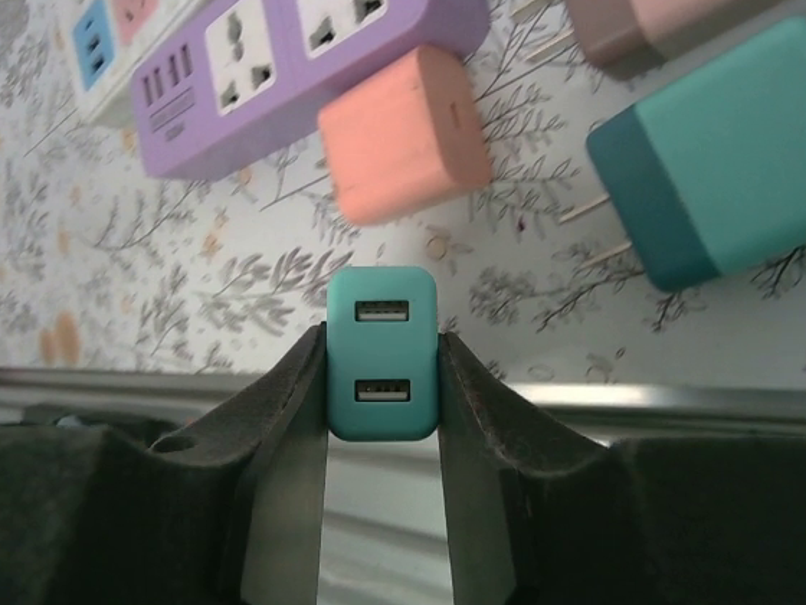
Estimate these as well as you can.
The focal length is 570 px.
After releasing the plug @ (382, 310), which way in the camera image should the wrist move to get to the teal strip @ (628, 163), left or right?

right

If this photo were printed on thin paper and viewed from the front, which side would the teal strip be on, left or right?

right

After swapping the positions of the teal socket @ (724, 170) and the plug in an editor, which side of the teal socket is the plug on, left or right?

right

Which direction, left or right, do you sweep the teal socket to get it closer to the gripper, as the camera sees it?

left

